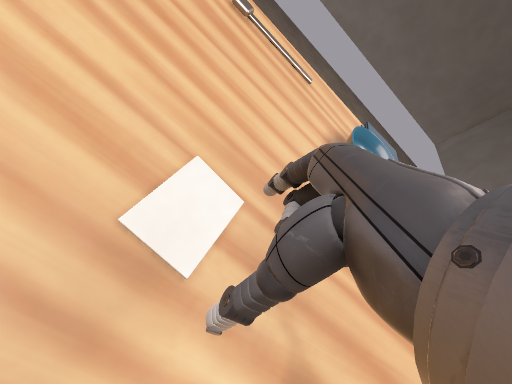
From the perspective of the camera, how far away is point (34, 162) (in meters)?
0.158

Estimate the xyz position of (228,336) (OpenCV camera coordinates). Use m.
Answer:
(-0.022, 0.117, 0.187)

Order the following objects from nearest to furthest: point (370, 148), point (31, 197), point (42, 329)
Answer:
point (42, 329) → point (31, 197) → point (370, 148)

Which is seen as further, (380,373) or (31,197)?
(380,373)

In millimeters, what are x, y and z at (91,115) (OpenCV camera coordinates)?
(-138, -64, 194)

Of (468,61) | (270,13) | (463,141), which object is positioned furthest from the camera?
(463,141)

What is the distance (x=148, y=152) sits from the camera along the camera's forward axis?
0.211 meters

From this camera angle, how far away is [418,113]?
5.441 meters

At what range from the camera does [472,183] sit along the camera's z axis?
14.544 feet

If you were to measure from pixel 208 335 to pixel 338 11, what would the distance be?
6064mm

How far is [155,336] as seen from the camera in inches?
6.24

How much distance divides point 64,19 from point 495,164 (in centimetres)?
622.2

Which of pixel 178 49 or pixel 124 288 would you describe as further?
pixel 178 49

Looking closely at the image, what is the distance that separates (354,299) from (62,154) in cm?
34.4

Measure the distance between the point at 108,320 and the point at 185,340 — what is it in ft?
0.178

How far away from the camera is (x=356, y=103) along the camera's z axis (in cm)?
325.1

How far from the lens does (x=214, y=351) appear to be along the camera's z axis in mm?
177

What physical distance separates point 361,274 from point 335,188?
0.103 feet

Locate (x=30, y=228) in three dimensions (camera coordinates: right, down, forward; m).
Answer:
(-0.139, 0.023, 0.143)

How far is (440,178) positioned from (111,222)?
0.192 metres

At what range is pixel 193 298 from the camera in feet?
0.601

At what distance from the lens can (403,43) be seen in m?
4.663
